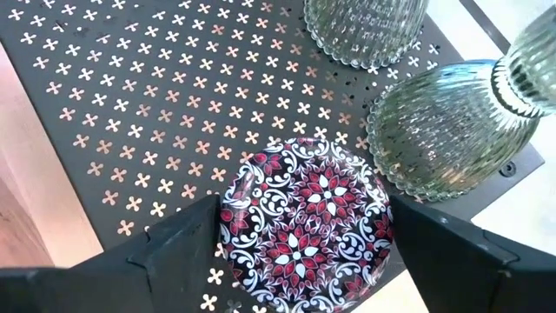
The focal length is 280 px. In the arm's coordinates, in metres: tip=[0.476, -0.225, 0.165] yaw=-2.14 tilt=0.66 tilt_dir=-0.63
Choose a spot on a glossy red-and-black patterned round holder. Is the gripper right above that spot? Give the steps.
Glossy red-and-black patterned round holder: at (303, 216)
Spot straight below the gripper: (310, 206)
Error right in the image: about -0.005 m
Error up in the image: about -0.005 m
Image right, in the arm's axes = (cos(yaw), sin(yaw)) = (cos(-2.14), sin(-2.14)) = (-0.539, -0.842)
Image up, in the arm's axes = (-sin(yaw), cos(yaw)) = (0.842, -0.539)
Move = error right * image right + error up * image up = -0.005 * (-0.539, -0.842) + (-0.005) * (0.842, -0.539) = (-0.002, 0.007) m
Goal = tip + move = (0.476, -0.225) + (-0.002, 0.007) = (0.474, -0.218) m
Distance to move = sqrt((-0.002)^2 + 0.007^2) = 0.007 m
Lined up (within 0.02 m)? 0.007 < 0.02, so yes
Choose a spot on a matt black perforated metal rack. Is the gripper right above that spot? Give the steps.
Matt black perforated metal rack: at (130, 103)
Spot straight below the gripper: (310, 206)
Error right in the image: about -0.084 m
Error up in the image: about 0.051 m
Image right, in the arm's axes = (cos(yaw), sin(yaw)) = (cos(-2.14), sin(-2.14)) = (-0.539, -0.842)
Image up, in the arm's axes = (-sin(yaw), cos(yaw)) = (0.842, -0.539)
Move = error right * image right + error up * image up = -0.084 * (-0.539, -0.842) + 0.051 * (0.842, -0.539) = (0.088, 0.043) m
Goal = tip + move = (0.476, -0.225) + (0.088, 0.043) = (0.564, -0.182) m
Distance to move = sqrt(0.088^2 + 0.043^2) = 0.098 m
Lined up (within 0.02 m)? 0.098 >= 0.02, so no
